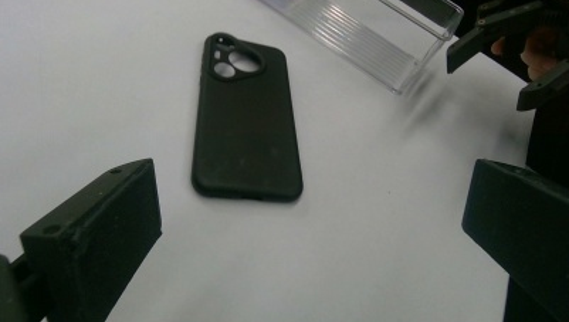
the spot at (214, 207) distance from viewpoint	200 millimetres
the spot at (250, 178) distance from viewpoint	211 millimetres
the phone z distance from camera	234 millimetres
